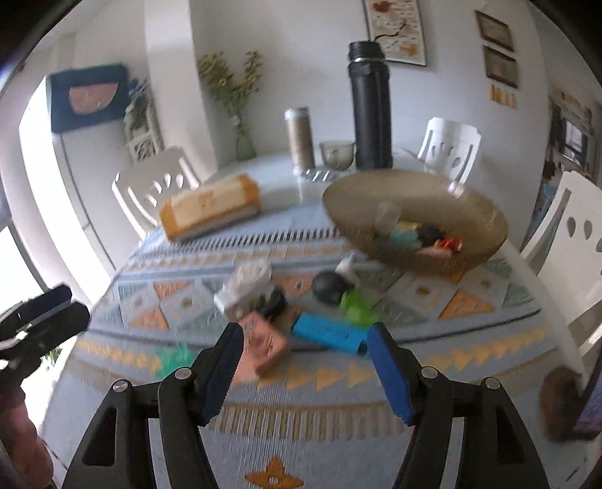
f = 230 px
**For the spot at (263, 133) and the blue block at (327, 333), which is farther from the camera? Answer in a sentence.**
From the camera's viewpoint, the farther of the spot at (263, 133) and the blue block at (327, 333) is the spot at (263, 133).

**Q: distance between the spot at (289, 68) and the spot at (175, 434)? Roughly is fine. Answer in a sentence.**
The direct distance between the spot at (289, 68) and the spot at (175, 434) works out to 43 inches.

**Locate a pink block and estimate the distance from the camera (inches).**
(265, 346), 8 inches

**Tell me the depth offset from the spot at (304, 416) to the spot at (367, 104). Roughly is fine. Answer in a sentence.**
From the viewpoint, the spot at (367, 104) is farther than the spot at (304, 416) by approximately 12 inches.

